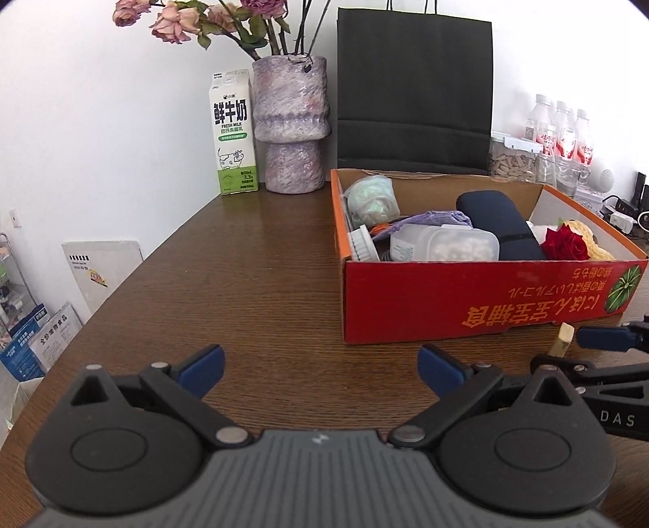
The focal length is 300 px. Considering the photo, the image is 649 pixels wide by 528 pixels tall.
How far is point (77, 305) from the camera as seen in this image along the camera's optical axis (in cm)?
97.8

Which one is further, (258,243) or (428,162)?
(428,162)

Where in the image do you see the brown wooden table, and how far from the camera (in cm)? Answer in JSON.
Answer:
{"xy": [251, 284], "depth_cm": 28.8}

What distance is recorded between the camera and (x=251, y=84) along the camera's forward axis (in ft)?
1.538

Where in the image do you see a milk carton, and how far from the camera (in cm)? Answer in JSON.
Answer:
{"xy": [233, 134], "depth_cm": 48.8}

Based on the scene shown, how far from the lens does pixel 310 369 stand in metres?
0.199

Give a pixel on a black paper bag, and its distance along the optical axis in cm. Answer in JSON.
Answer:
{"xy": [413, 94], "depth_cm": 40.4}

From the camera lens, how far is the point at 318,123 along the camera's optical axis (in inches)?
18.04

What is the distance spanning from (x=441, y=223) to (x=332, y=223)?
7.41 inches

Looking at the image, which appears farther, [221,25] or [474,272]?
[221,25]

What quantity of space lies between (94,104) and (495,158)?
949 mm

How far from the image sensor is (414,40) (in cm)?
35.7

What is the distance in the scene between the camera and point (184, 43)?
1.540 ft

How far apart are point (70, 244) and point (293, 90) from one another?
956 mm

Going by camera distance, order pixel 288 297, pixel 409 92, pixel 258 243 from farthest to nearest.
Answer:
pixel 409 92 → pixel 258 243 → pixel 288 297

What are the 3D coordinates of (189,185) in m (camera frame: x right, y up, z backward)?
(-0.315, 0.205, -0.652)

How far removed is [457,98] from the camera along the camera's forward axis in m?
0.390

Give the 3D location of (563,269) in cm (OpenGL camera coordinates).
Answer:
(18.1, 0.2, -17.3)

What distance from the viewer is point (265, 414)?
169 mm

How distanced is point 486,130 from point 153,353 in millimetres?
540
